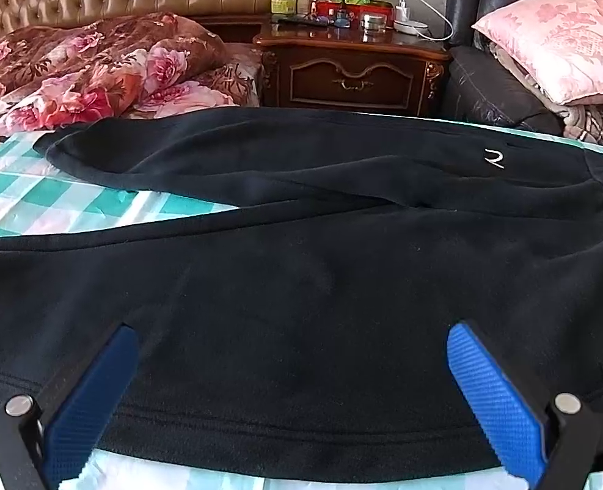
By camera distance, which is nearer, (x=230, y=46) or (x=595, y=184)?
(x=595, y=184)

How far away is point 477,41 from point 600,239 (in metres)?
0.960

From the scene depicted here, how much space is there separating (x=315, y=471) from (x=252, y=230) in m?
0.217

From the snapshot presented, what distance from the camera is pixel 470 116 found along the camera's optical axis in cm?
76.9

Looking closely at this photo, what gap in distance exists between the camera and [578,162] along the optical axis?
1.400 feet

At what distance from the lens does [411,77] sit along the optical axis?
101.6 cm

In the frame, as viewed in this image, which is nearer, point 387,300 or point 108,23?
point 387,300

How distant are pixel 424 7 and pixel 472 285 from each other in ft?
3.882

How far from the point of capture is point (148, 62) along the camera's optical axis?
2.805 feet

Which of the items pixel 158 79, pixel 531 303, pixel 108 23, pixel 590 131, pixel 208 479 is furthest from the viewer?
pixel 108 23

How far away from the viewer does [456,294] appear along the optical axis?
0.289 metres

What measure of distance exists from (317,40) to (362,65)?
0.151 m

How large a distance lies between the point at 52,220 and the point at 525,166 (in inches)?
23.33

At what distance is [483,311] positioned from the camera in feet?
0.900

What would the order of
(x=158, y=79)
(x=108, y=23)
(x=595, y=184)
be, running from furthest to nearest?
(x=108, y=23) > (x=158, y=79) > (x=595, y=184)

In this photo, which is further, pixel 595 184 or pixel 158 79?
pixel 158 79

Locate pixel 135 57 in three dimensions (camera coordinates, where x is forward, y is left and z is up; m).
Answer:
(0.827, 0.433, 0.483)

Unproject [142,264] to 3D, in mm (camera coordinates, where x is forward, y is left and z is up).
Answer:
(315, 141, -18)

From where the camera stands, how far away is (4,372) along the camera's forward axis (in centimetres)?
22.2

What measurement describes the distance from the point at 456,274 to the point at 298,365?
15.4 cm

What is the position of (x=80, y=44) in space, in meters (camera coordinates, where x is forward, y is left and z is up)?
(0.985, 0.749, 0.665)

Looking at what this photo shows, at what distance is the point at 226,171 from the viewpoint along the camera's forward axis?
1.388 ft

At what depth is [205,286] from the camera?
29.8 centimetres
